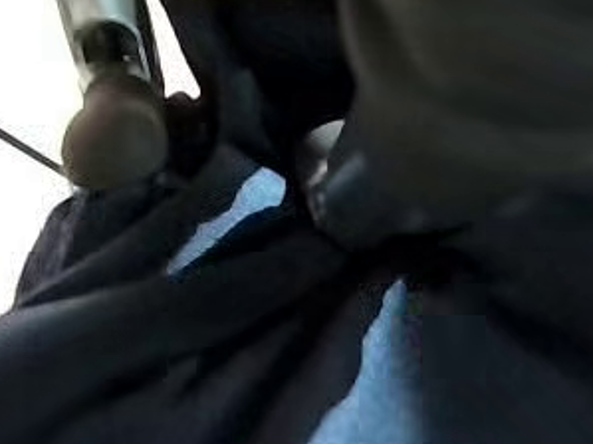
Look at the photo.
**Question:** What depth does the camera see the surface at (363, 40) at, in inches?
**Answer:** 2.8

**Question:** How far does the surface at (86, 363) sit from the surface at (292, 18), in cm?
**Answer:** 7.7

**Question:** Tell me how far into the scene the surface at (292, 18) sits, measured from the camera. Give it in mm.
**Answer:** 123

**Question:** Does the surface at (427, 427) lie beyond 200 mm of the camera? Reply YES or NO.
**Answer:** NO.

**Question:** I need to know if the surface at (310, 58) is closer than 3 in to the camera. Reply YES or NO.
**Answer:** NO.

